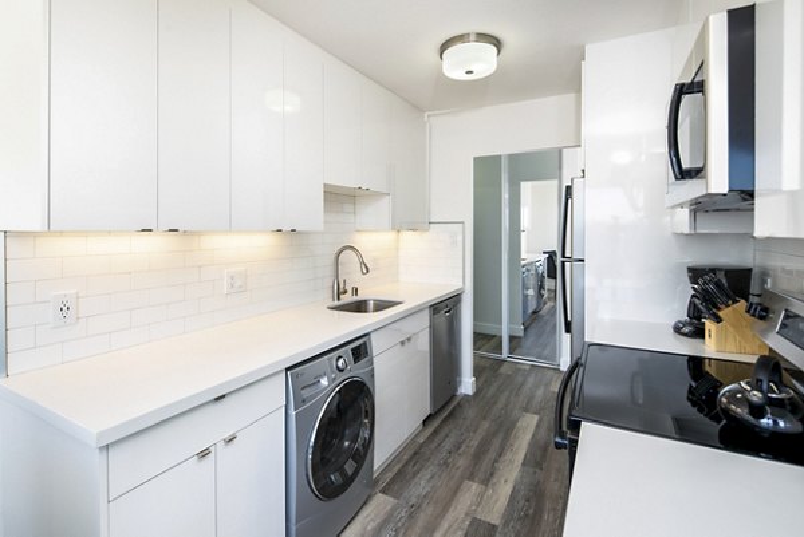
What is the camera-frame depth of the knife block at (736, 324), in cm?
157.2
